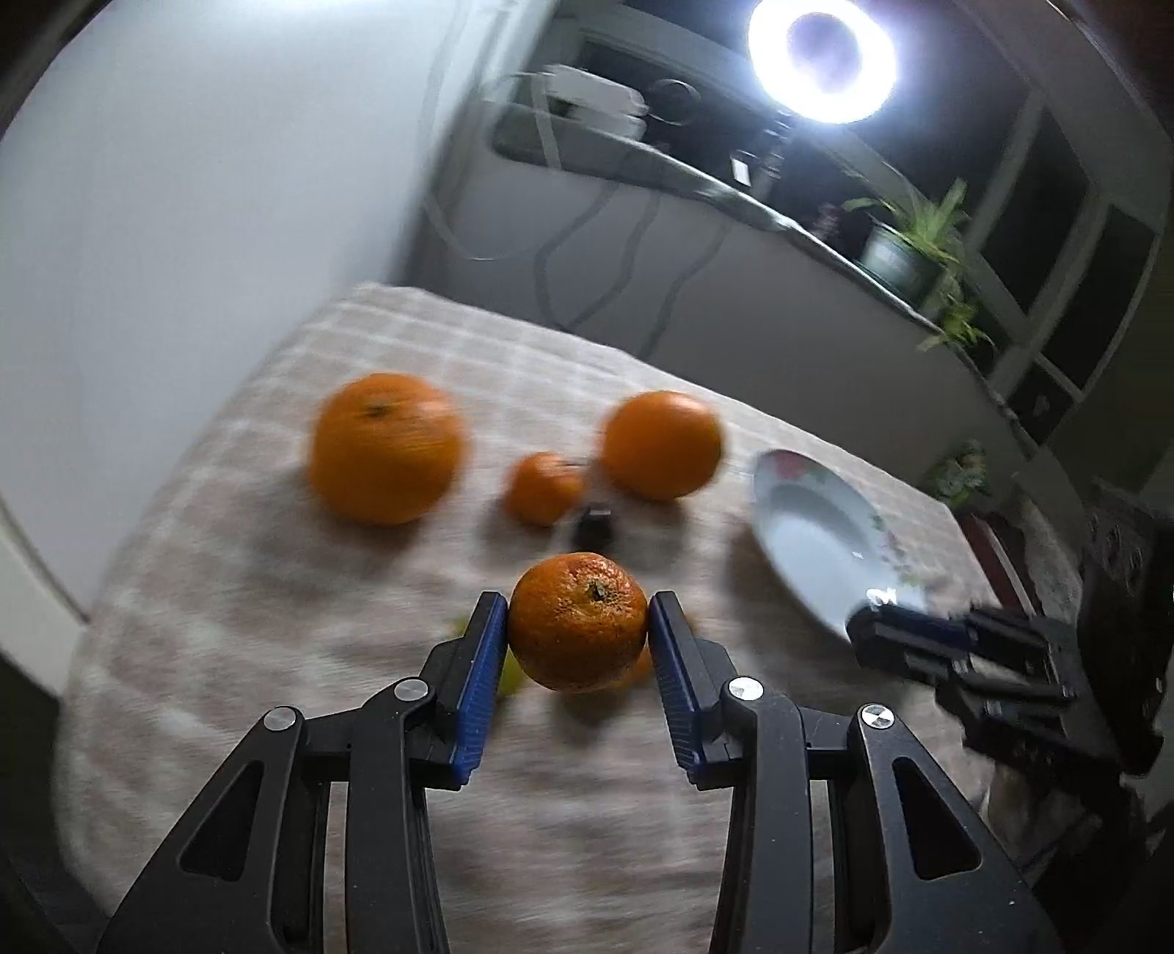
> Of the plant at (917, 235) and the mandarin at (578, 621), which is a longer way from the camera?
The plant.
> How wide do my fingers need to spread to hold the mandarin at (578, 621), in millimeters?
It's about 36 mm across.
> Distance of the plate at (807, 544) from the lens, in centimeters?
Looks like 29.5 cm.
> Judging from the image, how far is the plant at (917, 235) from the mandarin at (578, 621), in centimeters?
approx 91.2 cm
